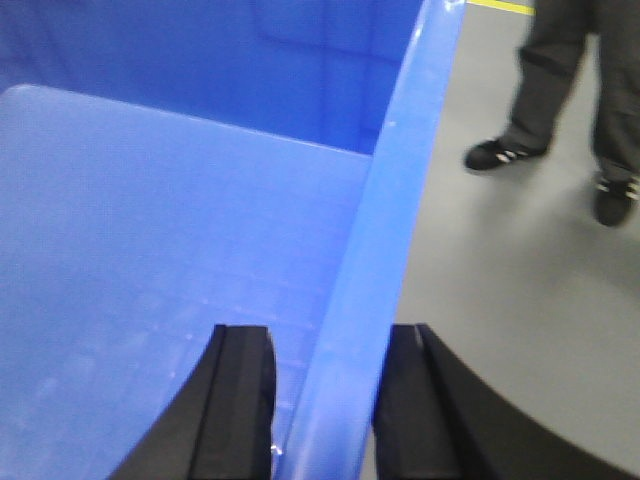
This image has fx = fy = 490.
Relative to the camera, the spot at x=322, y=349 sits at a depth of 0.110 m.
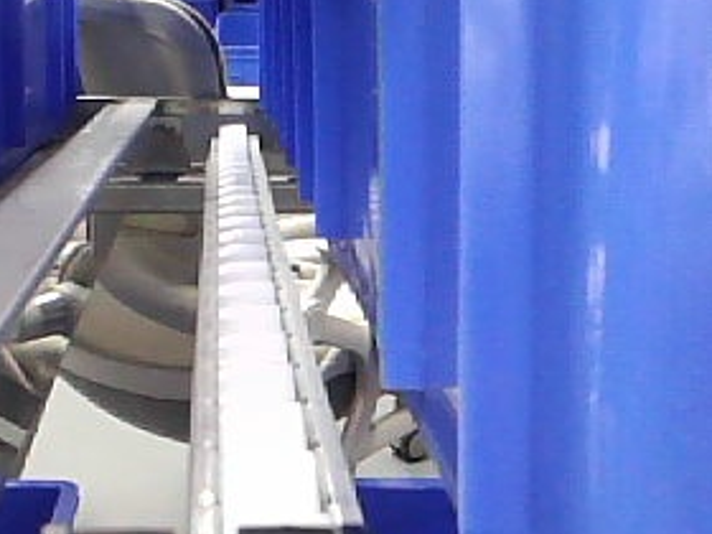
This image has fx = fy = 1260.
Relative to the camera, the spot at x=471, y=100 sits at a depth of 0.210 m.
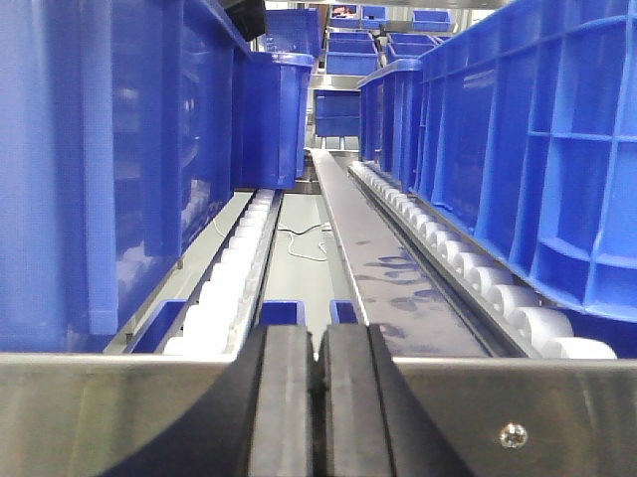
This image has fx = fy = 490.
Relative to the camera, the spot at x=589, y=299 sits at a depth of 0.232 m.
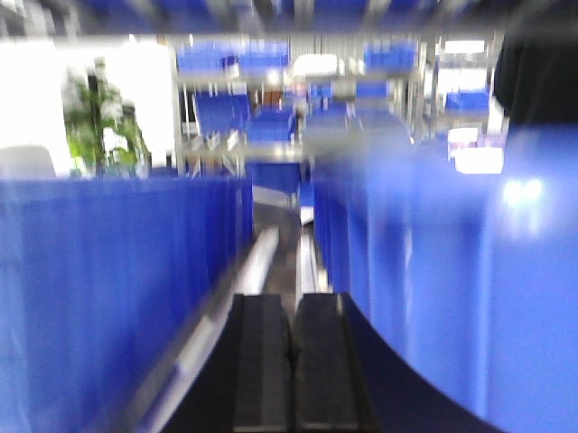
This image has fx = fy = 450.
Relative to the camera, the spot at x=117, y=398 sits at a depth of 0.337 m.
